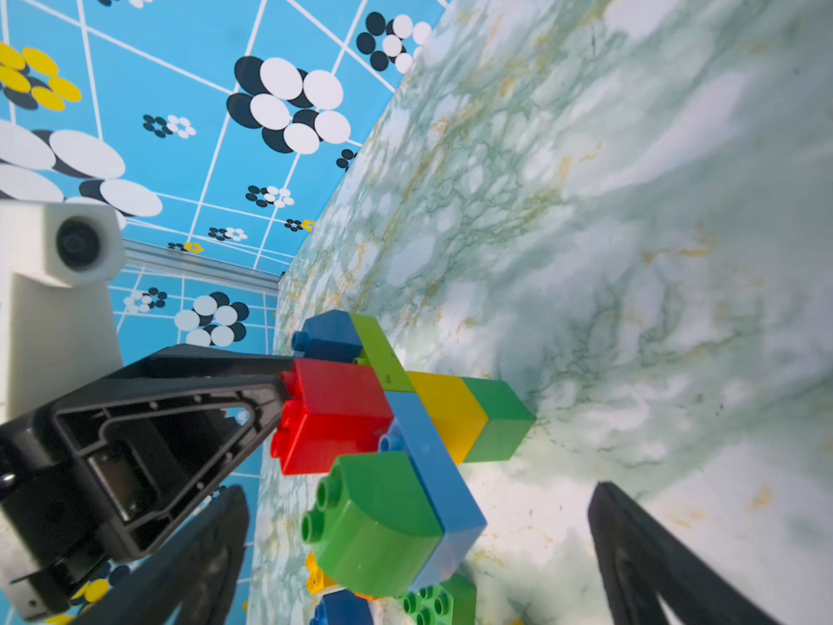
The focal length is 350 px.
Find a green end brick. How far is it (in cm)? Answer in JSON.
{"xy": [370, 528], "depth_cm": 10.5}
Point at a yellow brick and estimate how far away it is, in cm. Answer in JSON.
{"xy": [457, 414], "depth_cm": 17.2}
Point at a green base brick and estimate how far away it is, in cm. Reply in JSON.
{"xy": [377, 356], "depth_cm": 18.2}
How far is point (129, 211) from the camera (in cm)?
68.4
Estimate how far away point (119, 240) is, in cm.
16.3
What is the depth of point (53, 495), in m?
0.13
